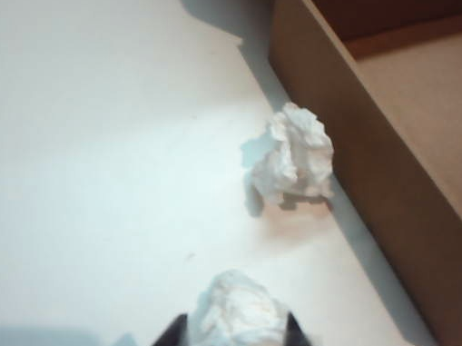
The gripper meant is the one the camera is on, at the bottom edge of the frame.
> Looking at the image, does the box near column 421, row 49 sit to the right of the end effector?
yep
> Along the hand's up/down axis, how far is the box from the gripper's pointing line? (in millimeters) Reply in plain English.
The up/down move of the end effector in its own frame that lines it up with the box is 12 millimetres up.
> how far forward must the claw go to be level with the box
(in millimeters) Reply in plain English.
The approach-axis offset between the TCP and the box is 220 millimetres.
